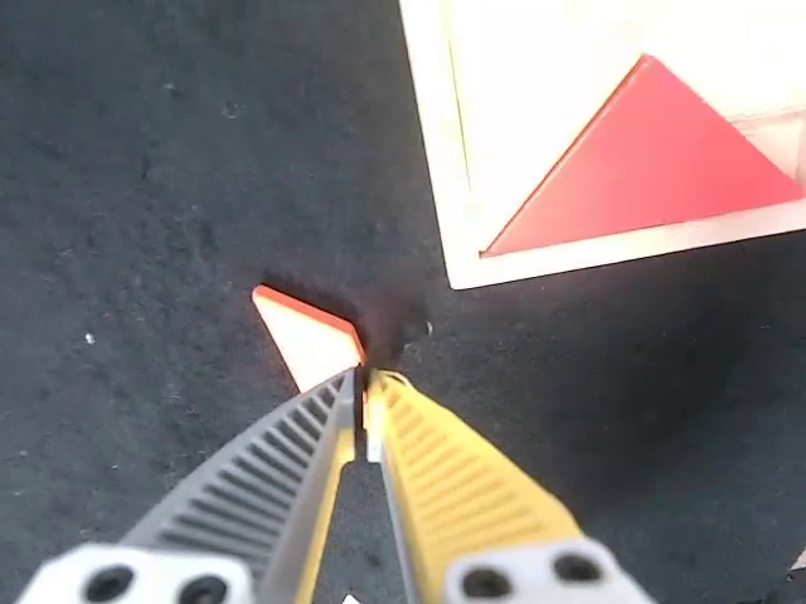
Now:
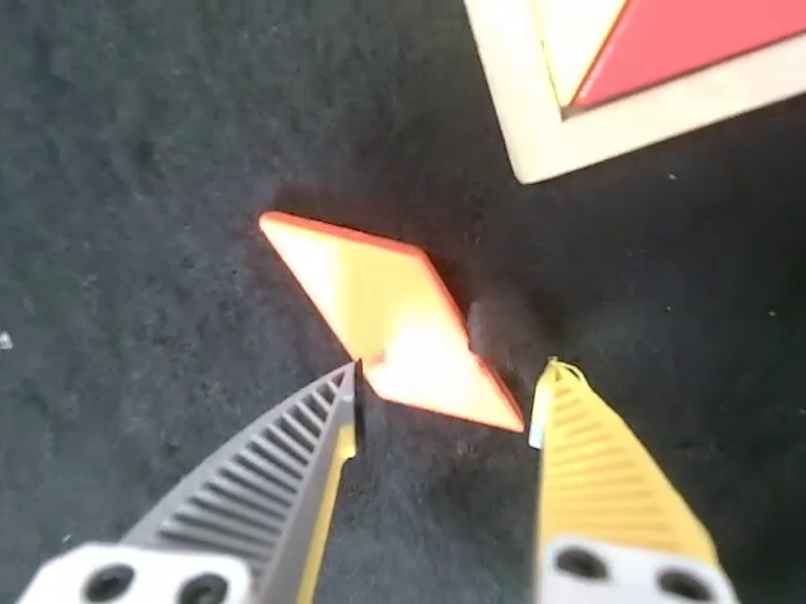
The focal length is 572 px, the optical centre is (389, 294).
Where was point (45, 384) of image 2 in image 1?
[111, 366]
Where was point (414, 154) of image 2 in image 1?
[387, 259]
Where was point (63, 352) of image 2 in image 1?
[128, 348]
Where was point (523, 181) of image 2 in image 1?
[453, 288]
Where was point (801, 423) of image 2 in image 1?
[604, 439]
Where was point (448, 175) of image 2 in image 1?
[406, 274]
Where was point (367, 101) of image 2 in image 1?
[361, 225]
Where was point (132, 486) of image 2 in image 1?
[163, 436]
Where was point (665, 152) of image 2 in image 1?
[540, 279]
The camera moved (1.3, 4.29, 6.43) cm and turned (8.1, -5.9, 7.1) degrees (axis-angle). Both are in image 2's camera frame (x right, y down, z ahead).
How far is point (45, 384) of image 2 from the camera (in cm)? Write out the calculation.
Same point in image 1: (111, 366)
Lens distortion: small
Without the rotation = (111, 366) rotated by (-8.1, 5.9, -7.1) degrees = (189, 475)
Disparity in x = 189 - 45 = 144 px
Pixels from centre = 189 - 389 = -200 px
Depth = (focal length * move right - pixels from centre * move ahead) / disparity = (572 * 1.3 - (-200) * 6.43) / 144 = (743.6 - (-1286)) / 144 = 2029.6 / 144 = 14.1 cm
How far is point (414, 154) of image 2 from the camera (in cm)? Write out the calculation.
Same point in image 1: (387, 259)
Lens distortion: small
Without the rotation = (387, 259) rotated by (-8.1, 5.9, -7.1) degrees = (447, 337)
Disparity in y = 337 - 154 = 183 px
Pixels from centre = 337 - 294 = 43 px
Depth = (focal length * move down - pixels from centre * move ahead) / disparity = (572 * 4.29 - 43 * 6.43) / 183 = (2453.88 - 276.49) / 183 = 2177.39 / 183 = 11.9 cm
